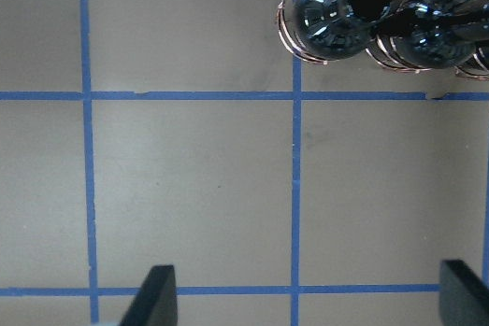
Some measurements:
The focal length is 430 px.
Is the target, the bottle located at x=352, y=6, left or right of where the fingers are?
right

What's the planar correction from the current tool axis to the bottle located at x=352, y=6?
0.034m right, 0.109m up

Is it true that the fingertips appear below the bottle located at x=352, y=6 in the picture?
yes

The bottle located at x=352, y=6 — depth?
roughly 0.253m

